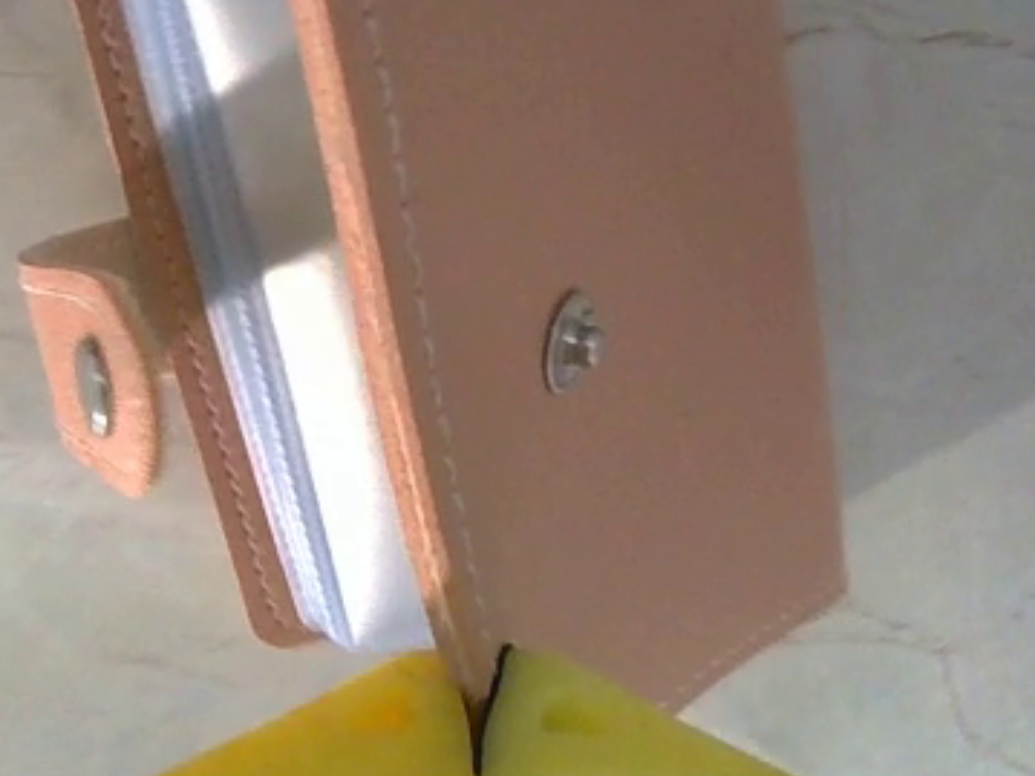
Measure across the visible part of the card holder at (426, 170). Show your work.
Real size ≈ 7.6 cm
Opposite edges: (129, 202), (794, 132)
Apparent size = √((794 - 129)² + (202 - 132)²) = 669 px
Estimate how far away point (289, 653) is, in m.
0.159
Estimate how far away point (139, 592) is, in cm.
15.7
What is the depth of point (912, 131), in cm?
14.3
